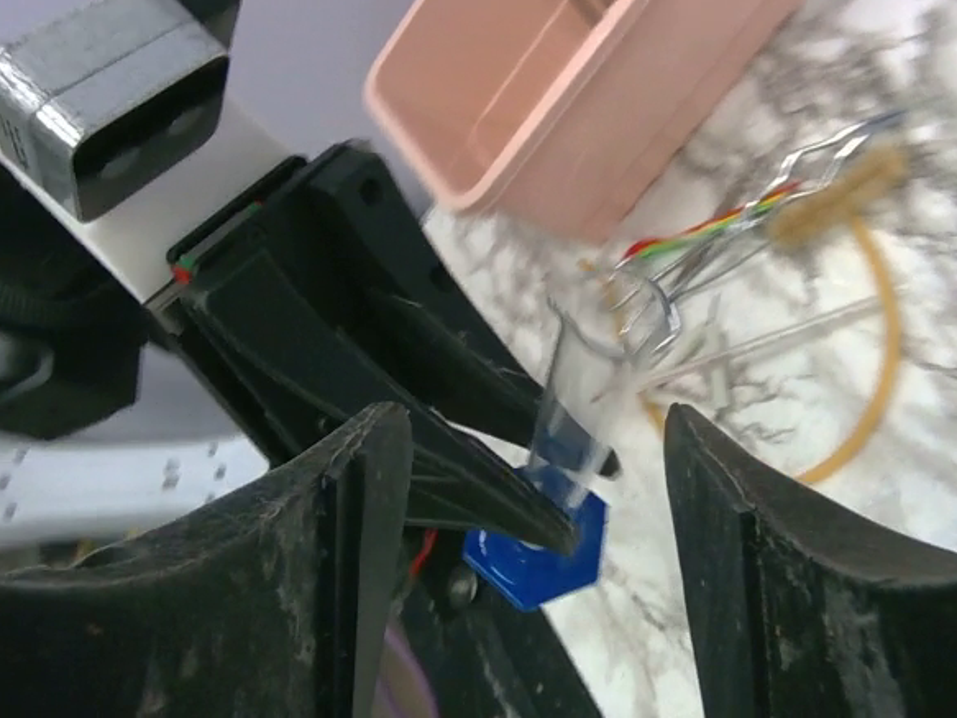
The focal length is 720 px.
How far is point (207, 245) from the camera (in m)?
0.182
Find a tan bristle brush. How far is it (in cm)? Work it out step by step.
Location: (877, 171)
Endpoints: (774, 243), (903, 153)
Size in pixels = sqrt((903 - 774)^2 + (243 - 153)^2) = 157 px
True size ≈ 8.8 cm
Depth = focal length * true size / size in pixels = 720 * 8.8 / 157 = 40.4 cm
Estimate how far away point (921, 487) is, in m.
0.375
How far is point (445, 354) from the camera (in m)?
0.211
